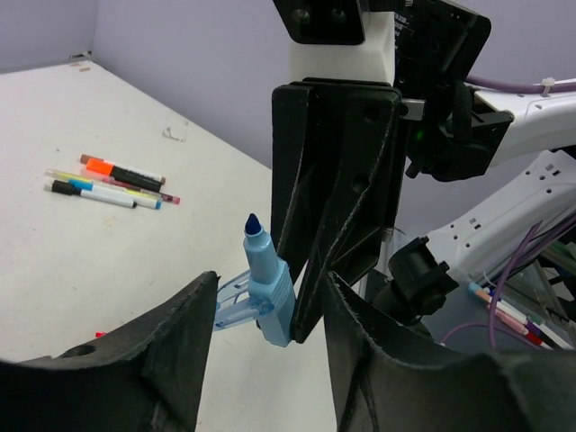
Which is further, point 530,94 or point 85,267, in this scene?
point 85,267

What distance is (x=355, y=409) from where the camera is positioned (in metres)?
0.081

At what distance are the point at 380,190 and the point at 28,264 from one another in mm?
385

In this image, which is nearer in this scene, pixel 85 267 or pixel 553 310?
pixel 85 267

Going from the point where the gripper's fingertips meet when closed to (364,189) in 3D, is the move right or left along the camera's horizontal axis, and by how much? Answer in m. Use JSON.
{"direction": "right", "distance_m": 0.042}

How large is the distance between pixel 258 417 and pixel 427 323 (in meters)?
0.366

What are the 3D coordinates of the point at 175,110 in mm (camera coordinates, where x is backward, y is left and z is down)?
(-820, 278, -254)

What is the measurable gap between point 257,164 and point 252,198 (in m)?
0.130

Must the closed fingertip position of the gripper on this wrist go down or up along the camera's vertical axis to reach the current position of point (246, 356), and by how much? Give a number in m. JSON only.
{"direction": "down", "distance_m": 0.138}

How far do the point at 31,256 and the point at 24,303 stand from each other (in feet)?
0.201

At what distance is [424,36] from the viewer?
21.8cm

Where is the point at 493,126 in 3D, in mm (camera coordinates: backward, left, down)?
(-279, -160, -74)

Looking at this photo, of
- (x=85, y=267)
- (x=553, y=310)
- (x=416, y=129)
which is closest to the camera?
(x=416, y=129)

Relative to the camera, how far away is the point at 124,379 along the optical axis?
2.26 inches

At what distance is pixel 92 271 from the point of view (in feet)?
1.304

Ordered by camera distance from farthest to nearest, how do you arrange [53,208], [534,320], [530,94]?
[534,320]
[53,208]
[530,94]

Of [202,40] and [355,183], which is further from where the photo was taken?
[202,40]

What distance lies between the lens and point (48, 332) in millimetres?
332

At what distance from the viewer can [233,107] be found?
78.1 cm

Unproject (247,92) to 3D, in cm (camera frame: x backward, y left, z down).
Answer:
(-75.7, 10.1, -27.3)

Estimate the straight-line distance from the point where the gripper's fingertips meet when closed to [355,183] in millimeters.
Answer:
61

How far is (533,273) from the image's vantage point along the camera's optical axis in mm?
1030

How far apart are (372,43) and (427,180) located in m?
0.633

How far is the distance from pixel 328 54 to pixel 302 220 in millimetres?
88

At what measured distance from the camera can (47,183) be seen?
45.3 centimetres

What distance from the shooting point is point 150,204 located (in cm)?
51.0

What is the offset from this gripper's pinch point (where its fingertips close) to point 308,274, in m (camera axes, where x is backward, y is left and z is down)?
(-0.018, -0.015, 0.002)
